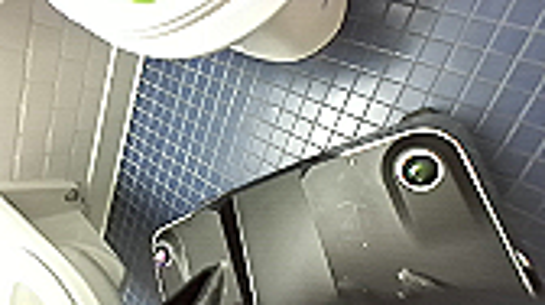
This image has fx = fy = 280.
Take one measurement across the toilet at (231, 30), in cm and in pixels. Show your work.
True size: about 48.2 cm
Endpoints: (92, 30), (335, 30)
Size in pixels = 335 - 92 = 243 px
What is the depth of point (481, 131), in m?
0.563
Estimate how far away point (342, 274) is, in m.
0.428
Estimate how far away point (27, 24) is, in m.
0.740
